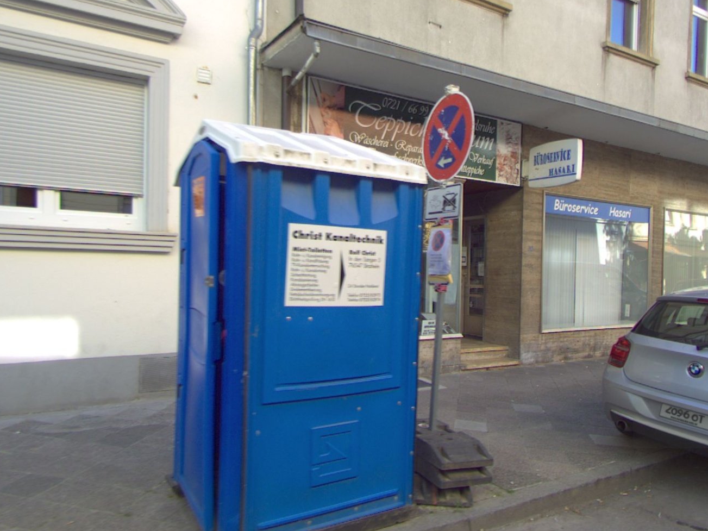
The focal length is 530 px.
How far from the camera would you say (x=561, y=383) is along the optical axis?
677cm

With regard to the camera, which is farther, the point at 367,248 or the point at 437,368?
the point at 437,368

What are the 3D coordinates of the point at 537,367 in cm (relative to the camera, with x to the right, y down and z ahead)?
(261, 139, 770)

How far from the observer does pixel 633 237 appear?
1010 cm

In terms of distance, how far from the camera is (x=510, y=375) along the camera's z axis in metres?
7.15

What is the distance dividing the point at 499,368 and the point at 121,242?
16.9 ft

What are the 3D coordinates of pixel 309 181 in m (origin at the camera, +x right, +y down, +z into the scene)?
(-0.23, -0.41, 2.75)

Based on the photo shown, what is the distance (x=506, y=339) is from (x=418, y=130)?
5.20 meters

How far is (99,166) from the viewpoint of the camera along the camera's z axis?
208 inches

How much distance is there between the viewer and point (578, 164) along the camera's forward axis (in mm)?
8883

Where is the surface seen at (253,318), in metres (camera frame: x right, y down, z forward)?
(-0.50, 0.25, 2.62)

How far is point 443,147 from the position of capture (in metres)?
3.71

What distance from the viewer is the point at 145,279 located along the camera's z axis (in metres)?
5.34

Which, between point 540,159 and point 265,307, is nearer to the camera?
point 265,307

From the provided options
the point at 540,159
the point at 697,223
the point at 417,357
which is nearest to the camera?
the point at 417,357

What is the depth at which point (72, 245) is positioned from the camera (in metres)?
4.98

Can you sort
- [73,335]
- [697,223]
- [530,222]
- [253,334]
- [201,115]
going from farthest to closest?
[697,223]
[530,222]
[73,335]
[201,115]
[253,334]

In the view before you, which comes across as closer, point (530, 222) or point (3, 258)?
point (3, 258)

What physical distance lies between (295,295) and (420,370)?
471 cm

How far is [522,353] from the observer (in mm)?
8153

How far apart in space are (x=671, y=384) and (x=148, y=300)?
15.3 feet

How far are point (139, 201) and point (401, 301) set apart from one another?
11.6ft

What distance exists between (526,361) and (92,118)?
21.2ft
